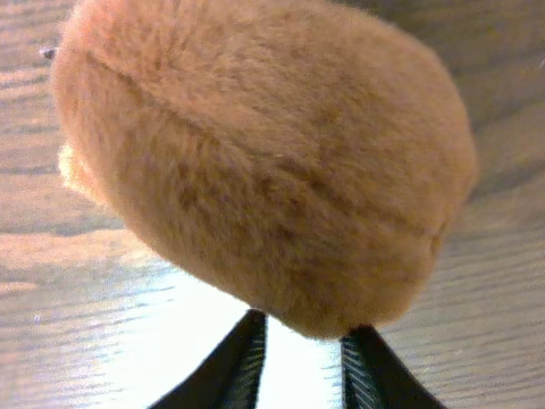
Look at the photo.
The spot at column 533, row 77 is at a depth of 13.2 cm.
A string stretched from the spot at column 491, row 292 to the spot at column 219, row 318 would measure 11.2 cm.
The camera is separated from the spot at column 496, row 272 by 14.1 cm.
